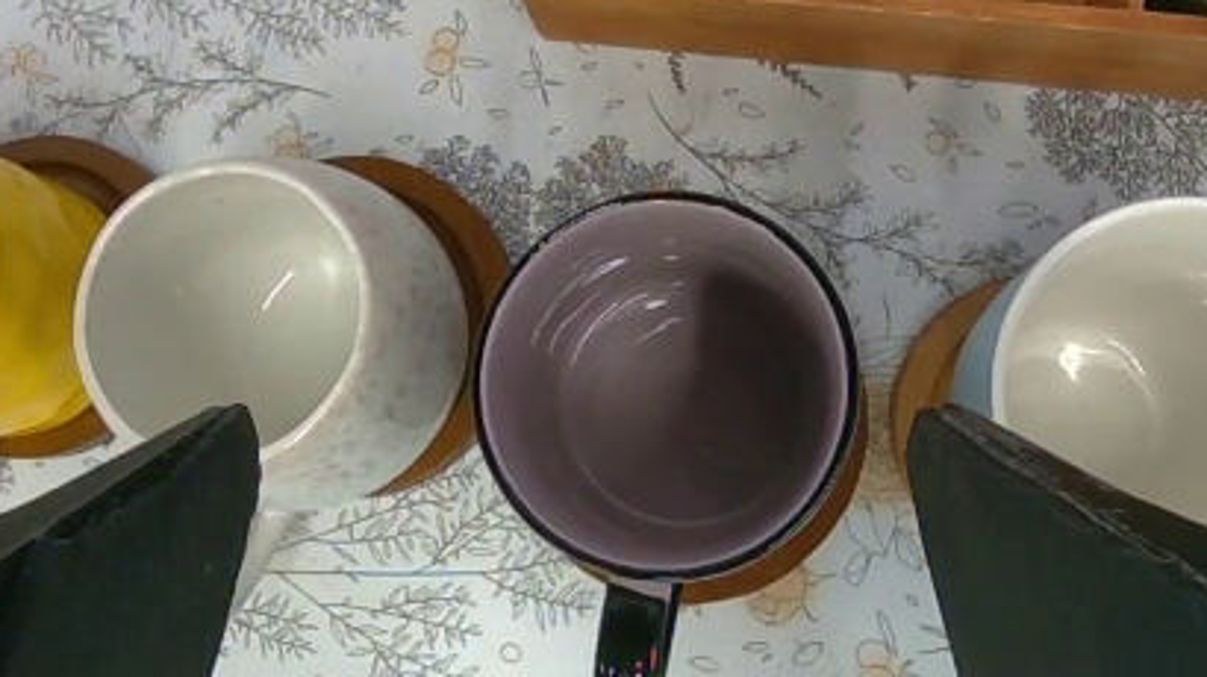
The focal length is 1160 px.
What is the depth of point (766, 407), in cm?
33.9
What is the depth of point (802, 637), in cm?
34.1
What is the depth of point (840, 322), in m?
0.26
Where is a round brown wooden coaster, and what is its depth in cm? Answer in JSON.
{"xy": [463, 231], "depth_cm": 36.4}
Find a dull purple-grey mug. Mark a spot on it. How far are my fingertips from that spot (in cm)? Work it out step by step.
Where the fingertips would meet: at (582, 434), depth ~ 14.9 cm
Dull purple-grey mug: at (666, 392), depth ~ 34.7 cm
Ahead = object depth - fingertip depth = 34.7 - 14.9 = 19.8 cm
Right of the fingertips ~ 2.4 cm
Down from the fingertips ~ 1.2 cm
Straight-line distance = sqrt(ahead**2 + right**2 + down**2) = sqrt(19.8**2 + 2.4**2 + 1.2**2) = 20.0 cm
